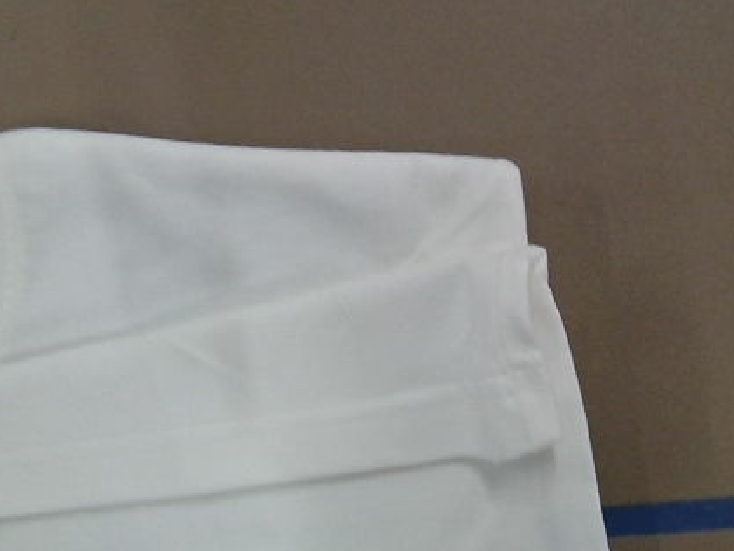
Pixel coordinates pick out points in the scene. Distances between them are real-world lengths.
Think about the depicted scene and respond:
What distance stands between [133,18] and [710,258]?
19.8 centimetres

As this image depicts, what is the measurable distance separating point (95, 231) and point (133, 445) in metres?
0.07

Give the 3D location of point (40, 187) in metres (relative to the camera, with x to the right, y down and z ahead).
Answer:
(-0.110, -0.030, 0.283)

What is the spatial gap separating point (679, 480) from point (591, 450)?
2.6 centimetres

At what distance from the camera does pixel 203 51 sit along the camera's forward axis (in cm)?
26.9

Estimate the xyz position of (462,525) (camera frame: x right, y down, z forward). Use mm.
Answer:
(30, 77, 244)

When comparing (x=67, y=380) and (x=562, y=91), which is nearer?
(x=562, y=91)

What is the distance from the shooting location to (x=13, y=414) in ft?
0.94

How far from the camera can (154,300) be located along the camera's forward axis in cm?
27.2

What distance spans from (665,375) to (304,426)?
112mm

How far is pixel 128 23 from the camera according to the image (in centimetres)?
27.6

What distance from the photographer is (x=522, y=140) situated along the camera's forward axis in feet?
0.80

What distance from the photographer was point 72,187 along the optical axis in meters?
0.28

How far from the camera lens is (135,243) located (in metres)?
0.27

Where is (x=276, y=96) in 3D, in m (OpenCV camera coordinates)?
(-0.029, -0.056, 0.262)

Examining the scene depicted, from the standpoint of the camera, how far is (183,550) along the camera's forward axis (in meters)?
0.27

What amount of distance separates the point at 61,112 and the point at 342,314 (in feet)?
0.40

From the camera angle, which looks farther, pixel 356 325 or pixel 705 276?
pixel 356 325

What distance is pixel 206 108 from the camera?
26.9cm

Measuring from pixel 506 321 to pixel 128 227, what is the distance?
0.13 meters

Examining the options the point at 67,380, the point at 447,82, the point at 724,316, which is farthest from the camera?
the point at 67,380

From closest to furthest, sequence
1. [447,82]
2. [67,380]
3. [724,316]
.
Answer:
[724,316], [447,82], [67,380]

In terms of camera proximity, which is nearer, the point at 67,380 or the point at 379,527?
the point at 379,527
